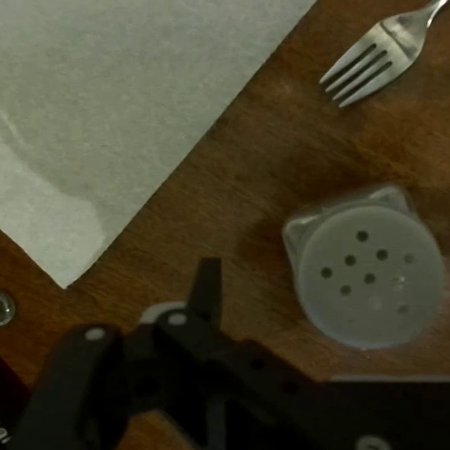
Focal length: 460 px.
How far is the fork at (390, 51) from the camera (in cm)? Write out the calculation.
Actual span ≈ 2.5 cm
Opposite edges: (370, 28), (407, 69)
Span in pixels = √((407 − 370)² + (69 − 28)²) = 55 px
Distance = focal length × actual span ÷ span in pixels = 460 × 2.5 ÷ 55 = 20.9 cm
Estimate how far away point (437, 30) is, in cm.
21.0
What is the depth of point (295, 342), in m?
0.231
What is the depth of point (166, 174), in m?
0.230
